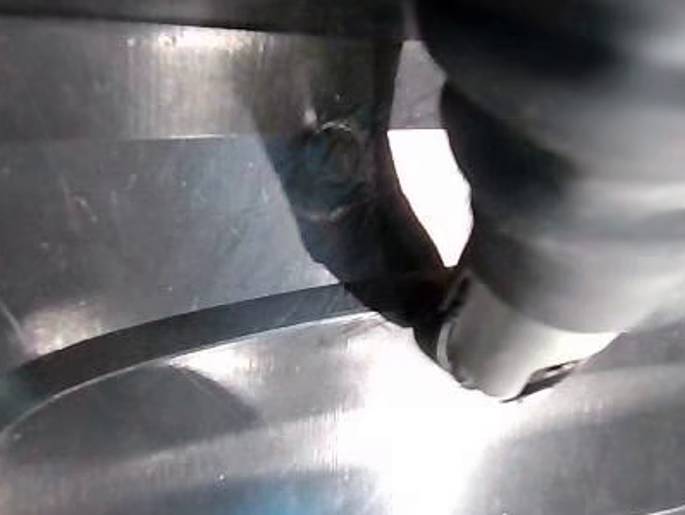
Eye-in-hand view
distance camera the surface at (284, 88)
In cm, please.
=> 8.0
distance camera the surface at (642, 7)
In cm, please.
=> 4.1
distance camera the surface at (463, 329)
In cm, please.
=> 8.3
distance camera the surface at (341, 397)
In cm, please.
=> 10.1
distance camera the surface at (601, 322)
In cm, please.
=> 6.5
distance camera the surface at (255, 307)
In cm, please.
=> 9.2
